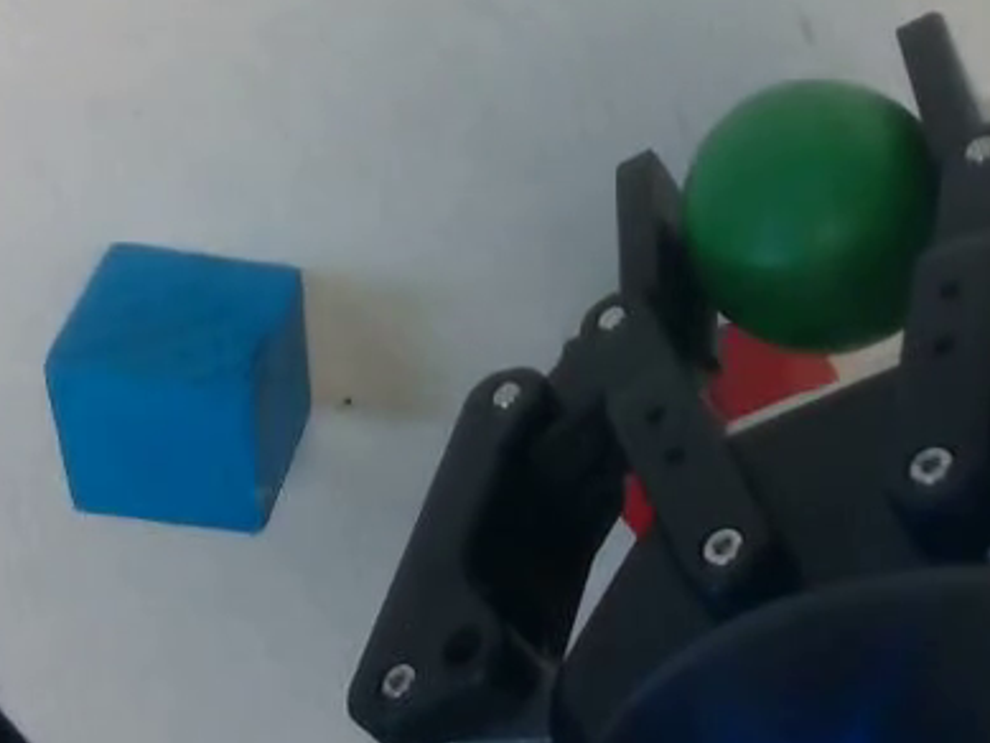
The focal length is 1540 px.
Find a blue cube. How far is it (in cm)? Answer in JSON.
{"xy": [176, 370], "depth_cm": 36.6}
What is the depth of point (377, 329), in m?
0.410
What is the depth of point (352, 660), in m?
0.504
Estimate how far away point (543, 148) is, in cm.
36.7
